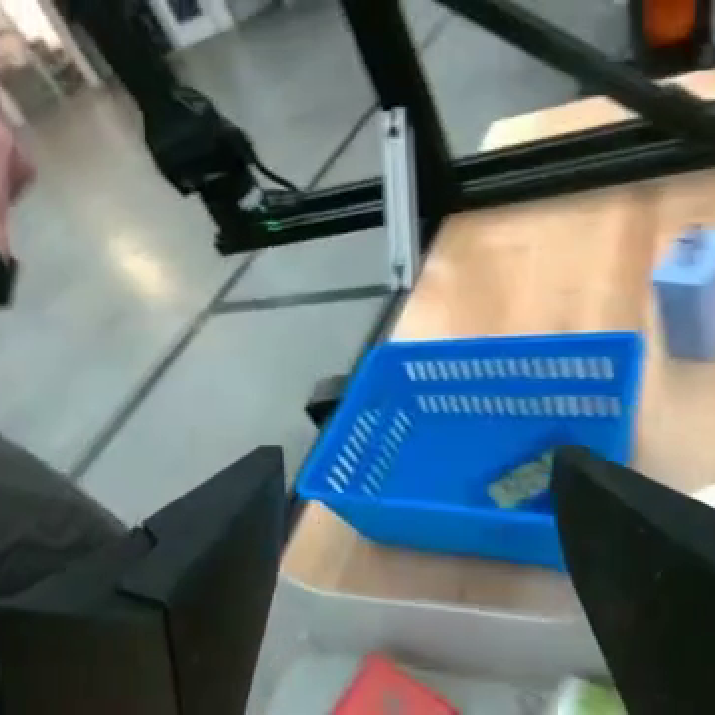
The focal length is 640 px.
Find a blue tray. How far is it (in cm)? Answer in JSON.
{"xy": [455, 408], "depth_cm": 38.2}
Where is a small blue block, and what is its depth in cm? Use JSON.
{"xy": [694, 279], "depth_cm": 32.1}
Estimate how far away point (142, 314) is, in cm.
292.7
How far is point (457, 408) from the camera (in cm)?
38.1
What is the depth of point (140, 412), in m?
2.310
